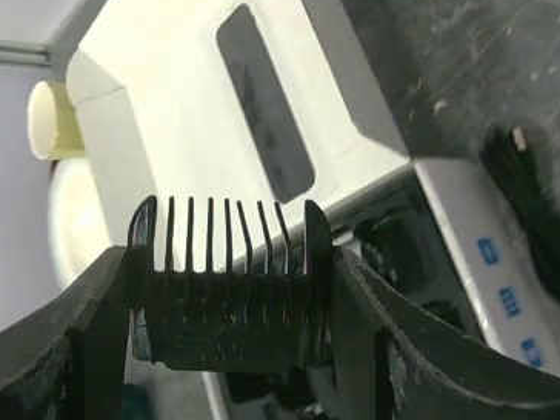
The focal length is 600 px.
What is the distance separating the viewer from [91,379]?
0.302ft

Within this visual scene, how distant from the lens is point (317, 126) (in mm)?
404

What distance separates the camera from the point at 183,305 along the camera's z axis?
14.2cm

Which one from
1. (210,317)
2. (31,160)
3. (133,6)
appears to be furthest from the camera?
(31,160)

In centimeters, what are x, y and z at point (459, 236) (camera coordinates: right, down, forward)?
(10.0, 1.4, 34.4)

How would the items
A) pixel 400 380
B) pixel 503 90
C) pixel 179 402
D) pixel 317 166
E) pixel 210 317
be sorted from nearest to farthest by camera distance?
pixel 400 380
pixel 210 317
pixel 503 90
pixel 317 166
pixel 179 402

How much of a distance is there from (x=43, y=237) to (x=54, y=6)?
341mm

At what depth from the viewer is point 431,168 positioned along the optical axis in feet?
1.16

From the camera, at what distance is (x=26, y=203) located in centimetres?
88.0

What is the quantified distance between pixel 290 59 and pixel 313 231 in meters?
0.29

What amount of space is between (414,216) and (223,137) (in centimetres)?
17.9

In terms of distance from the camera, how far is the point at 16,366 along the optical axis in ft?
0.25

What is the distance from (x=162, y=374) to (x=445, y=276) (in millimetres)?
440

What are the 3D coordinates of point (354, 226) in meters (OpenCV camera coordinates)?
(0.049, 0.011, 0.402)

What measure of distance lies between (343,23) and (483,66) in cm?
9.4

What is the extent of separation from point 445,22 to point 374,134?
0.12m

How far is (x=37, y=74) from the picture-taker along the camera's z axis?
3.101ft

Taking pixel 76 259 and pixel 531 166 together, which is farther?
pixel 76 259

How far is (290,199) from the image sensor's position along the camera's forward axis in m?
0.43

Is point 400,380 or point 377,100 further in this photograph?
point 377,100

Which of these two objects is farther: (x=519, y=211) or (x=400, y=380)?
(x=519, y=211)

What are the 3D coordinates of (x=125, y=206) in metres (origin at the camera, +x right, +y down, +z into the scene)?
(-0.138, -0.003, 0.531)

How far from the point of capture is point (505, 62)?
0.37 m
